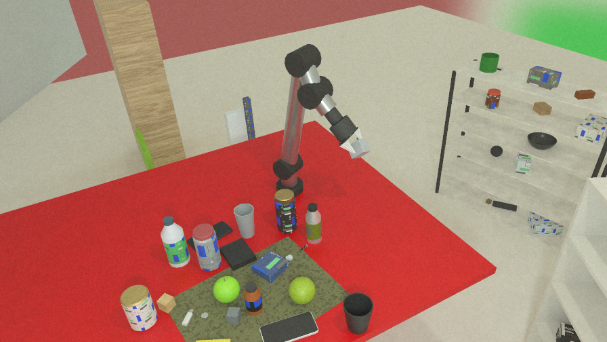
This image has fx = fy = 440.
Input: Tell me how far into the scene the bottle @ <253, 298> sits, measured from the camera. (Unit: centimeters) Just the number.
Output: 119
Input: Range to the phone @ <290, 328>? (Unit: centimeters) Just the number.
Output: 118
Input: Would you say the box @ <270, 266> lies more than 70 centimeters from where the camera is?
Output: yes
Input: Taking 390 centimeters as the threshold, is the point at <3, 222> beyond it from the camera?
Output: no
